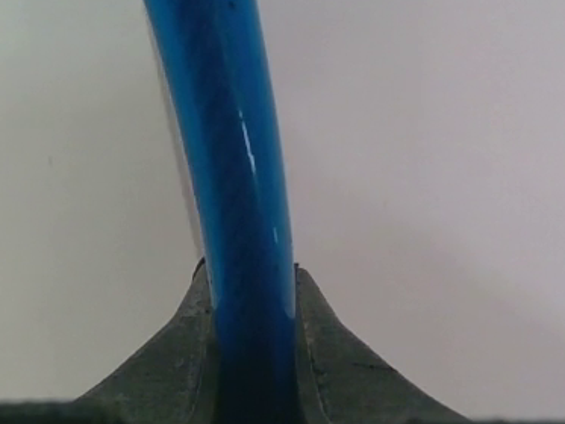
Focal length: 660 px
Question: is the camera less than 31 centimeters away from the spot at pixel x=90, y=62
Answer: no

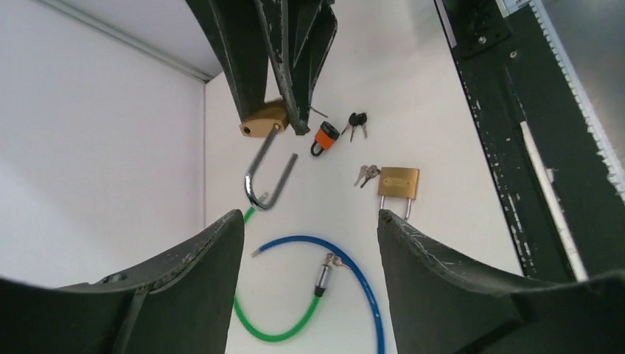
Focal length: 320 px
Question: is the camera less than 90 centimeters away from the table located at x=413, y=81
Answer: yes

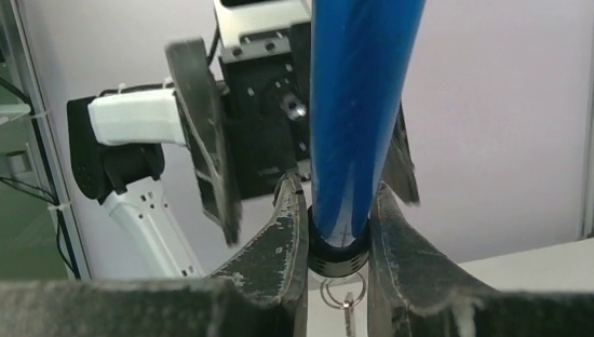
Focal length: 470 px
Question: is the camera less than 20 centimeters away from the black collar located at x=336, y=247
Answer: yes

